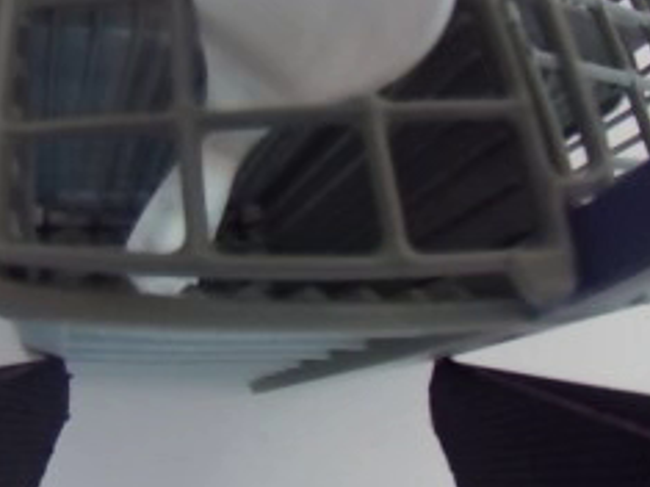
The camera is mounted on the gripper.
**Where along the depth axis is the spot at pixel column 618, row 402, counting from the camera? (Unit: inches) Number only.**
2.6

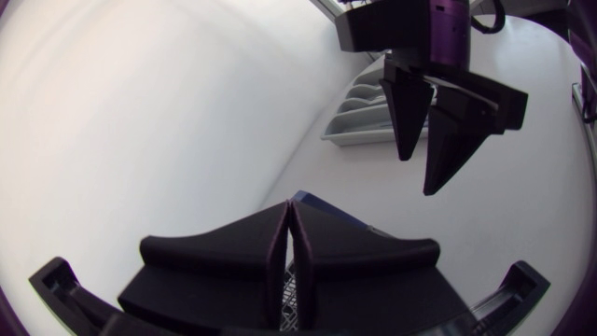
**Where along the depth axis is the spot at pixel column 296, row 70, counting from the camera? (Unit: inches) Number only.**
35.0

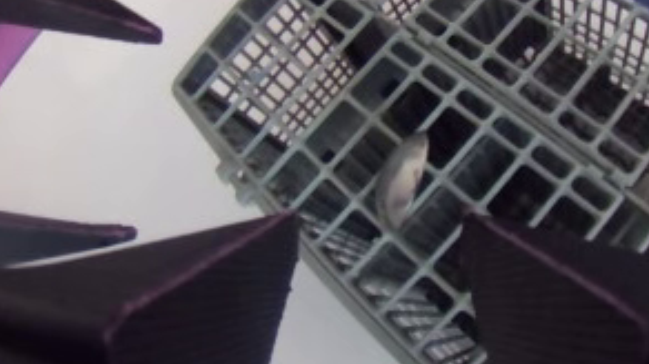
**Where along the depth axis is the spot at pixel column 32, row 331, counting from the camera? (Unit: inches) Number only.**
2.0

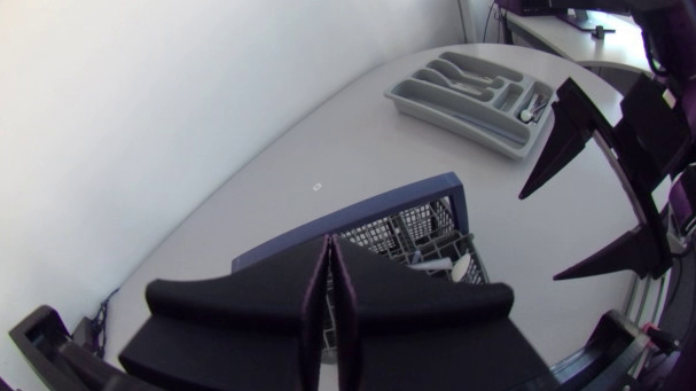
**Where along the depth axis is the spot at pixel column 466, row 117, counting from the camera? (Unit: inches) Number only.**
20.5

